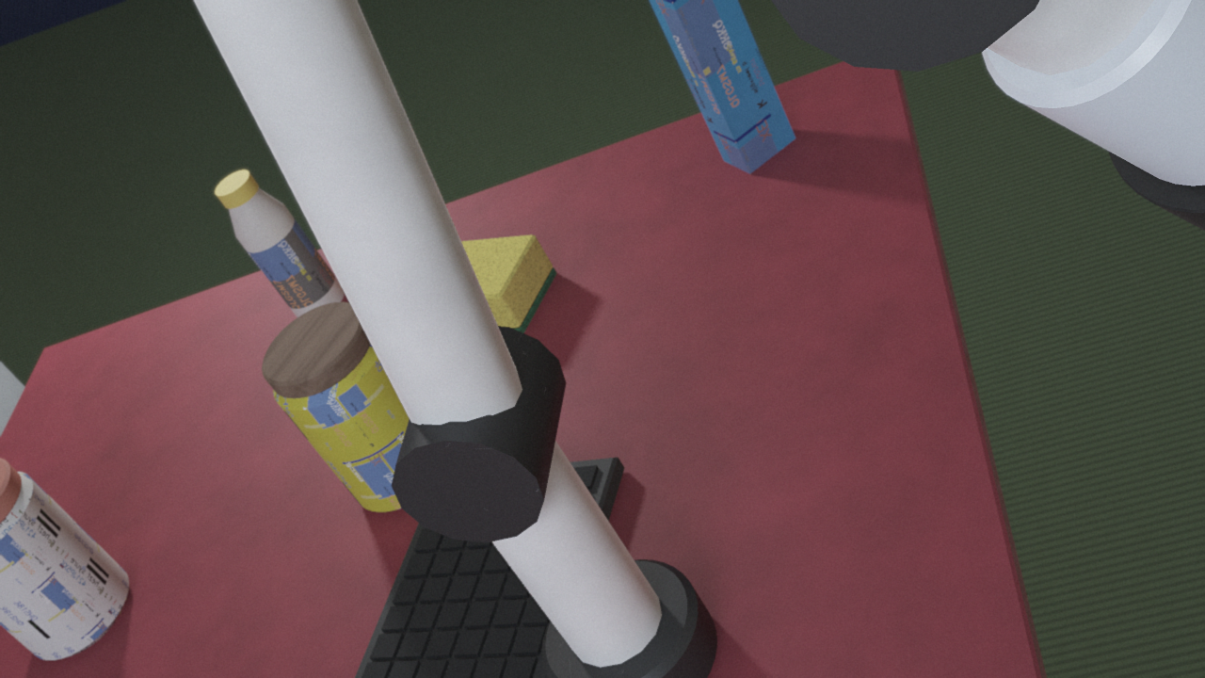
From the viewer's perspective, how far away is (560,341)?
3.198ft

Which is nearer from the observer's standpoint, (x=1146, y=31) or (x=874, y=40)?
(x=874, y=40)

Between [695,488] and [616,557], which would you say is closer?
[616,557]

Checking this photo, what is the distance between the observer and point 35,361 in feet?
10.35

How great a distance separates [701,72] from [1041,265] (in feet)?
3.92

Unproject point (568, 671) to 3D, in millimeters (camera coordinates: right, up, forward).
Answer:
(-17, -167, 712)

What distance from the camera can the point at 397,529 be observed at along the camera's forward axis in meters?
0.90

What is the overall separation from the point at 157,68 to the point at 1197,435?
3349mm

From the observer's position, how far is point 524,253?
100.3 centimetres

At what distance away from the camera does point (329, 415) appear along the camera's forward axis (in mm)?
856

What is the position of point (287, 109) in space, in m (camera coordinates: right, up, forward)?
(-0.110, 0.080, 0.494)

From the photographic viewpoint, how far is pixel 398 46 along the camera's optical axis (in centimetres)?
356.0

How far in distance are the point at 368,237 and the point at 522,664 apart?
30.9 cm

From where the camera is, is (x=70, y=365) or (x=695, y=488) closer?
(x=695, y=488)

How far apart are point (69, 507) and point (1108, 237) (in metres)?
1.48

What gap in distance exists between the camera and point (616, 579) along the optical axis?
2.222ft

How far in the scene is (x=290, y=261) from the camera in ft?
3.60
